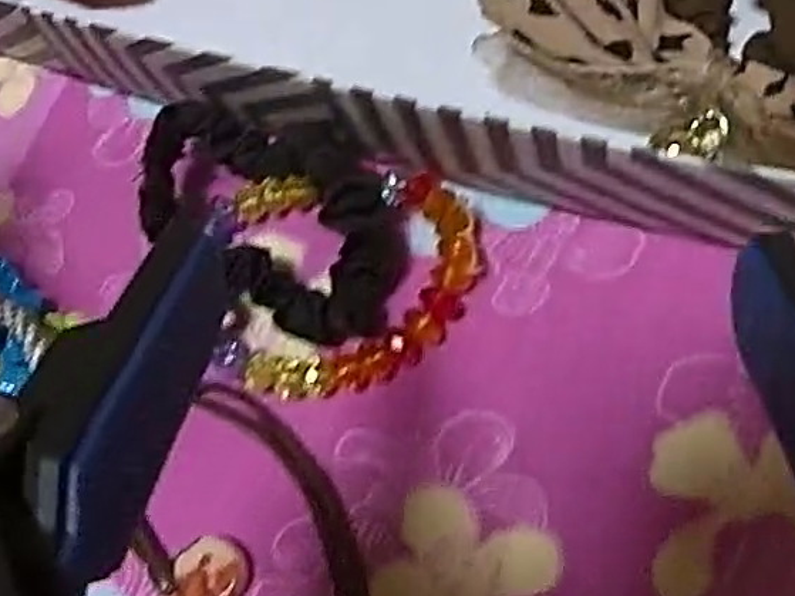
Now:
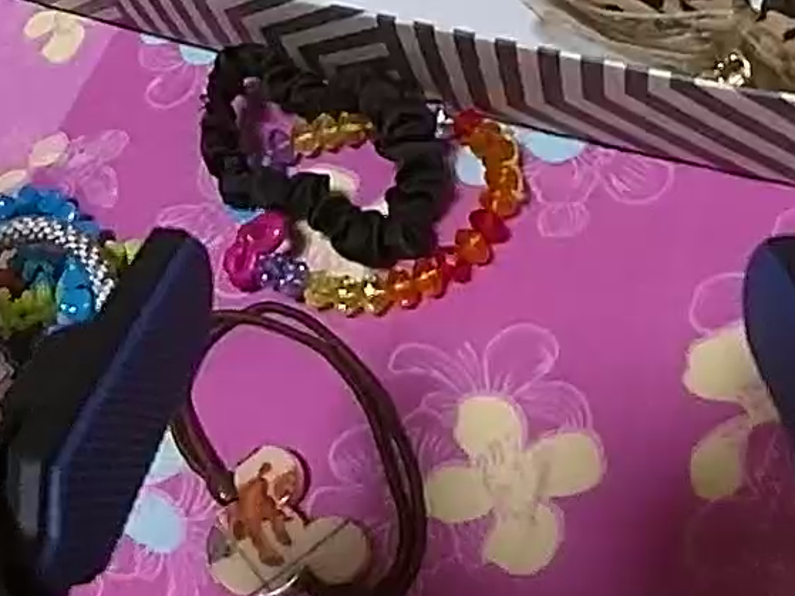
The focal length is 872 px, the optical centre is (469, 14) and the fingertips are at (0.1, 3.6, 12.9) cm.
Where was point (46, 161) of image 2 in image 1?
out of view
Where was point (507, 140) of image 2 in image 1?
[461, 208]
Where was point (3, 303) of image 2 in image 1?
out of view
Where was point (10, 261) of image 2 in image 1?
out of view
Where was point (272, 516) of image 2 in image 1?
out of view
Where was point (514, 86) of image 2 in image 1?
[465, 154]
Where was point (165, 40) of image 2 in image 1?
[113, 92]
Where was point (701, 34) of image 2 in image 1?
[674, 89]
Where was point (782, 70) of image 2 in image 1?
[762, 130]
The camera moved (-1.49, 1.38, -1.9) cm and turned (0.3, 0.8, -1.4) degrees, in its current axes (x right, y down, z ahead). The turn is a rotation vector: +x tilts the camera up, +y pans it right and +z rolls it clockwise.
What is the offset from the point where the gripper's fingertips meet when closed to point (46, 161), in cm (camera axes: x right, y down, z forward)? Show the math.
Match in image 1: out of view, so can't triangulate
Depth ≈ 23.8 cm
Right of the camera ≈ -12.8 cm
Down from the camera ≈ 4.4 cm
From the fingertips = (right, down, depth) - fingertips = (-12.8, 4.4, 23.8) - (0.1, 3.6, 12.9) = (-12.9, 0.8, 10.9) cm
Between the fingers? no
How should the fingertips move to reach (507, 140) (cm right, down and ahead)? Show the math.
Match in image 1: (461, 208)
Lens distortion: small
With the camera's turn undone = (461, 208) rotated by (-0.3, -0.8, 1.4) degrees = (444, 212)
Shift in y = 212 - 140 = 72 px
Pixels from centre = 212 - 14 = 198 px
Depth = (focal length × move down - pixels from centre × move ahead) / shift = (872 × 1.38 - 198 × (-1.9)) / 72 = (1203.36 - (-376.2)) / 72 = 1579.56 / 72 = 21.9 cm
Right of the camera = (x - centre x) × depth / focal length = (507 - 469) × 21.9 / 872 = 1.0 cm
Down from the camera = (y - centre y) × depth / focal length = (140 - 14) × 21.9 / 872 = 3.2 cm
From the fingertips = (right, down, depth) - fingertips = (1.0, 3.2, 21.9) - (0.1, 3.6, 12.9) = (0.9, -0.4, 9.0) cm
Between the fingers? no
